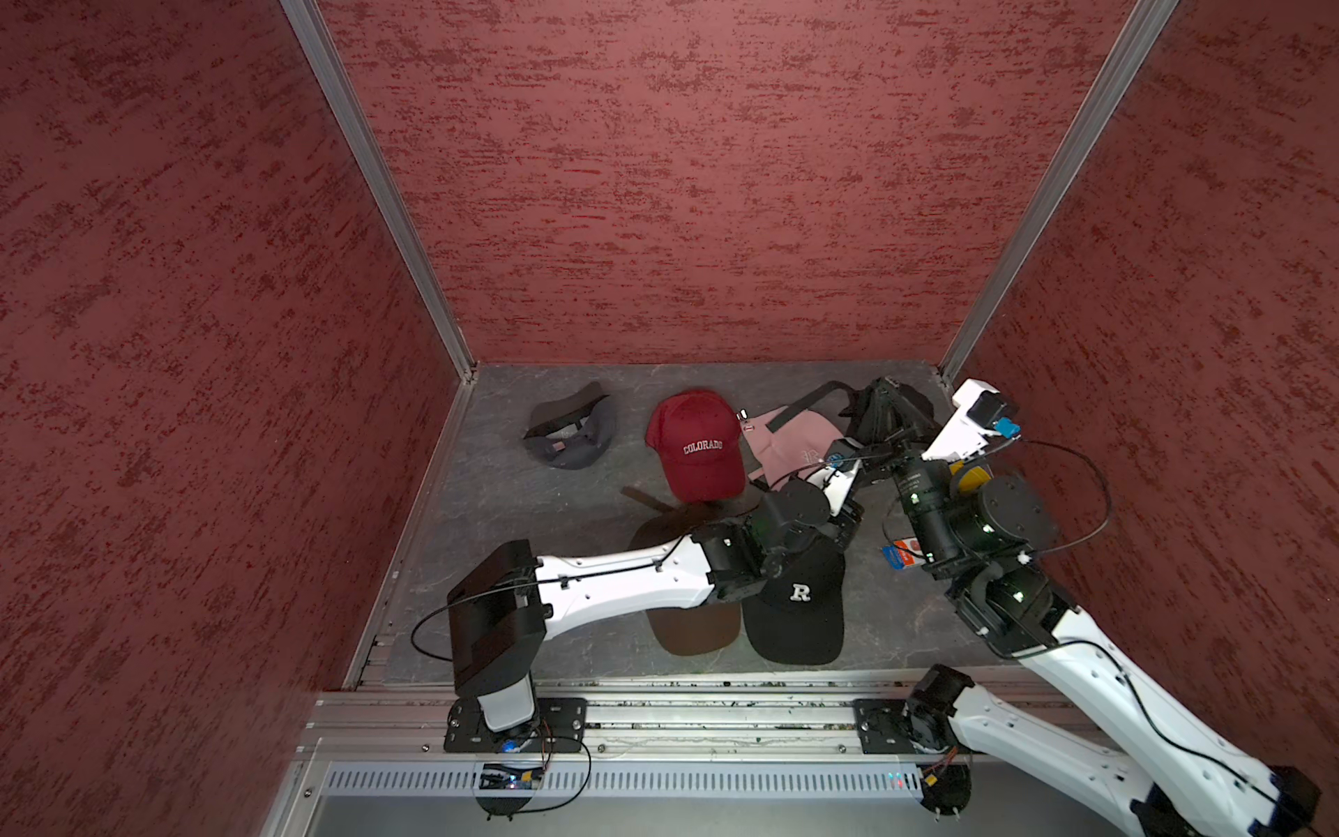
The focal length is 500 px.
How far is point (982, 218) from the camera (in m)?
0.971
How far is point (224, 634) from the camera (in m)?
0.618
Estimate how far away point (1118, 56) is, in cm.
75.1
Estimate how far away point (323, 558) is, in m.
0.781
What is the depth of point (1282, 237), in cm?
57.2
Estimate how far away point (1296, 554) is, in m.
0.558
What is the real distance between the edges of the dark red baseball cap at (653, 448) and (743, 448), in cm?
19.0
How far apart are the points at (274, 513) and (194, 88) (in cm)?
51.7
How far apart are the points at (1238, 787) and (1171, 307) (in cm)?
59.0
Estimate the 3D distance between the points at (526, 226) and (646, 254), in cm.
23.6
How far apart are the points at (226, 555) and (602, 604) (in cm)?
50.4
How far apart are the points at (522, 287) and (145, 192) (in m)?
0.611
